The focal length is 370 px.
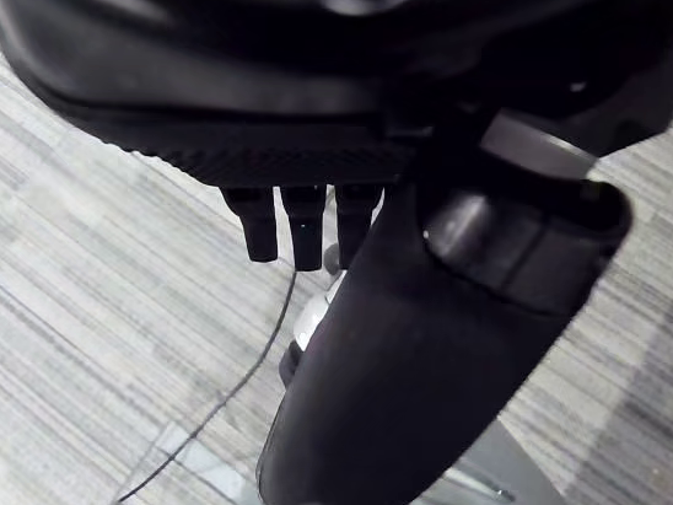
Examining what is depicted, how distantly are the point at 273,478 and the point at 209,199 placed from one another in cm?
64.8

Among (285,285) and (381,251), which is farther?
(285,285)

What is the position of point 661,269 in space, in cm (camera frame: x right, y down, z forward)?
(55.0, 3.0, 61.7)

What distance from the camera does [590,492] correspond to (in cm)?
53.7

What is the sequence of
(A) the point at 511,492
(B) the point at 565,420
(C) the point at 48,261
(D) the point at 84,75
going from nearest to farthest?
(D) the point at 84,75, (A) the point at 511,492, (B) the point at 565,420, (C) the point at 48,261

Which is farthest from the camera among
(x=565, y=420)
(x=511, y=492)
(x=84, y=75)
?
(x=565, y=420)

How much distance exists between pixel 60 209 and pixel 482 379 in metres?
0.83

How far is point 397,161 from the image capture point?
2.82 inches

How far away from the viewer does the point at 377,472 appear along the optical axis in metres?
0.08

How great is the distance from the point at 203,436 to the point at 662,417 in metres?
0.73

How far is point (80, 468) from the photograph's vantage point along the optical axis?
1.915ft

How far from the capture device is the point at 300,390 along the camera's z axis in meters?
0.08

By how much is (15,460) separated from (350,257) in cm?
77.3

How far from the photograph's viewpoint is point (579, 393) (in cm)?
57.3

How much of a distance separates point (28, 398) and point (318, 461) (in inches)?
30.18

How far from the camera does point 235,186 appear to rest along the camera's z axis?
8.7 centimetres

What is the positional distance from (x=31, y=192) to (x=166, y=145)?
0.84 m

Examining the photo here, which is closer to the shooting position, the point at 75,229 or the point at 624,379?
the point at 624,379

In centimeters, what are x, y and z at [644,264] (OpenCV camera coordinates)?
(52.3, 2.2, 62.0)

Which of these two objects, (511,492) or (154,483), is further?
(154,483)

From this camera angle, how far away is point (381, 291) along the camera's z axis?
6.1cm

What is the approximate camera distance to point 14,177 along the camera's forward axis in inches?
28.09

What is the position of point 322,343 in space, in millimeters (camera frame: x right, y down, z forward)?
(-3, 19, 75)
